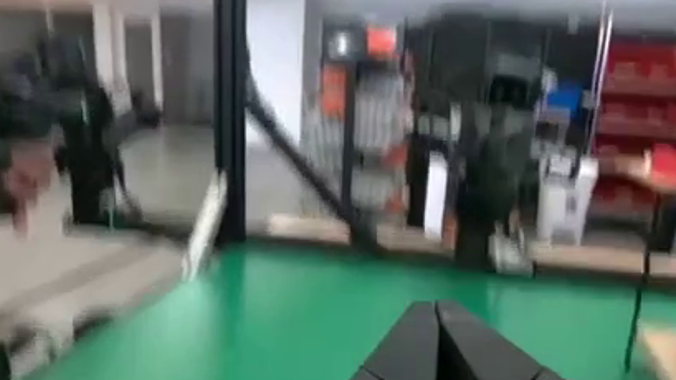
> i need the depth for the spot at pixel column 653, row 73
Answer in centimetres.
It's roughly 348.6 centimetres from the lens.
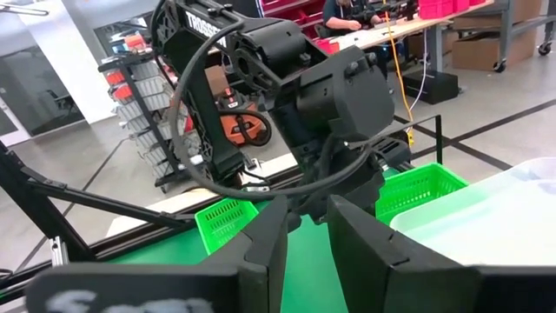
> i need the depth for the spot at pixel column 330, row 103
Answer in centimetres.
It's roughly 23.7 centimetres from the lens.
